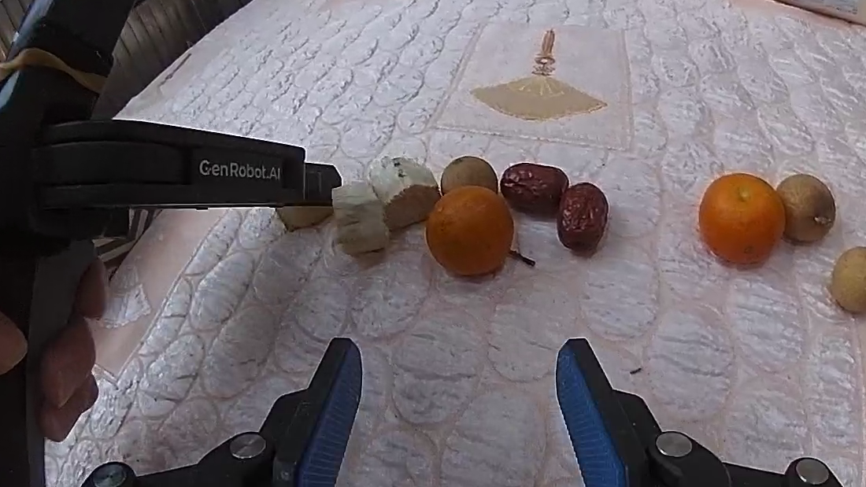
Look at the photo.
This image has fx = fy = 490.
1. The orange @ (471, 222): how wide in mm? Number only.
32
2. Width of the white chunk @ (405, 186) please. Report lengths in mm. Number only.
24
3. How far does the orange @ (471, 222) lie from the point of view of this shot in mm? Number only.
168
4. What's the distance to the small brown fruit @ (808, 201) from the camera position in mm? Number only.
147
